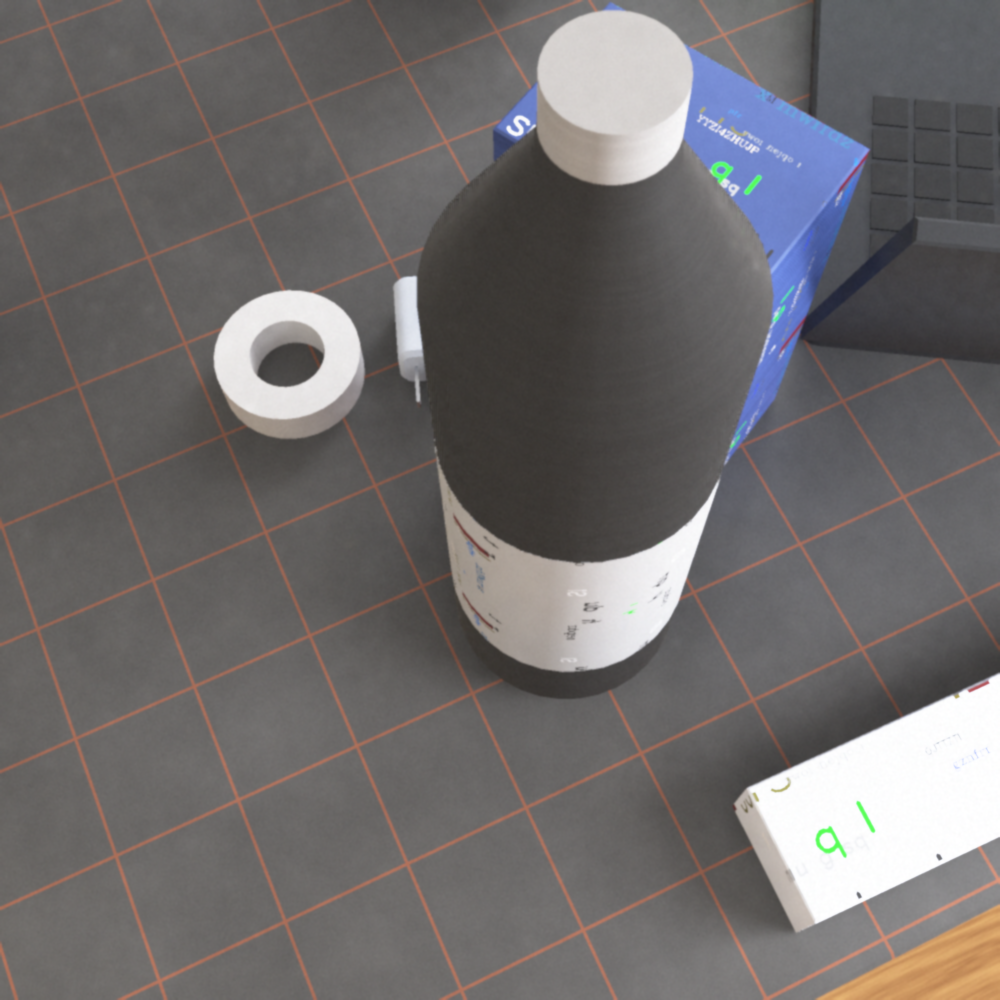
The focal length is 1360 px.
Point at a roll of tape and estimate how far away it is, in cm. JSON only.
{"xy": [273, 331], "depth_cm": 58.3}
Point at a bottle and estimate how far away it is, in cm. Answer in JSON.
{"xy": [587, 362], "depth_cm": 30.3}
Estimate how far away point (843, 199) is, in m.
0.44
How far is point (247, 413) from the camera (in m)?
0.56
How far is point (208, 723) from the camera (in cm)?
53.0
